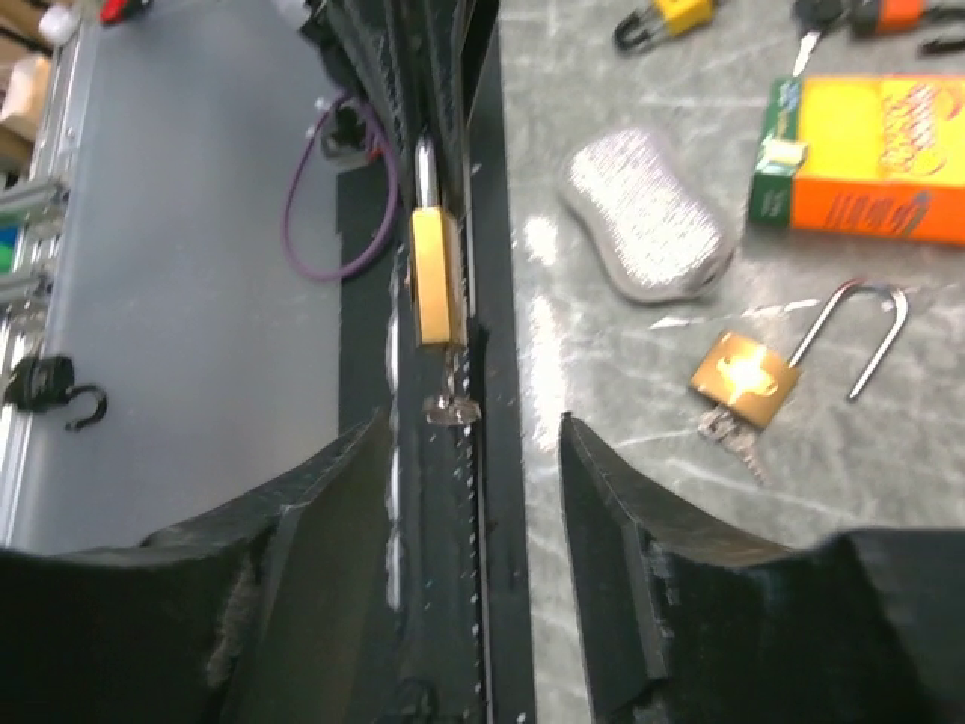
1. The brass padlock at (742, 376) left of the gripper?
Nope
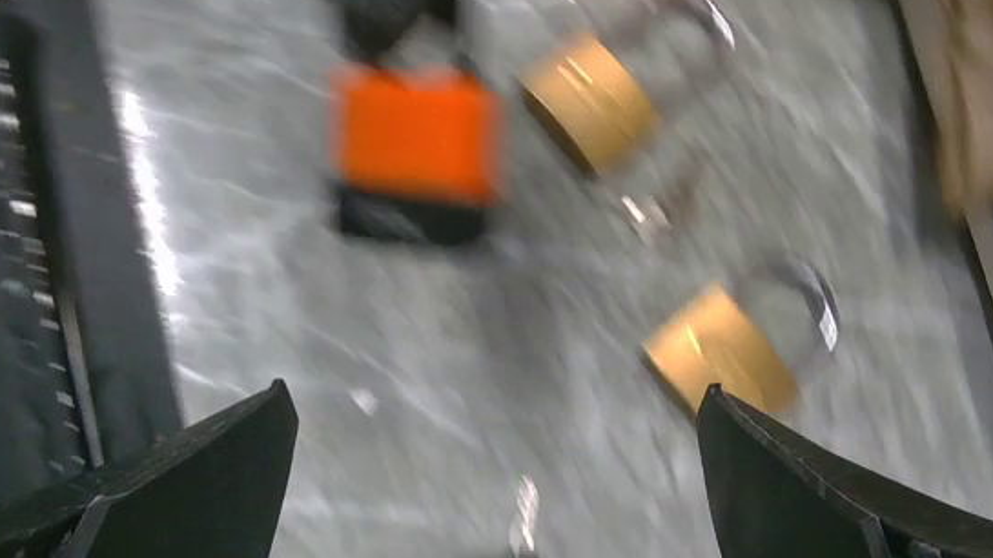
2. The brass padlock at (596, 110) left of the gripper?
Nope
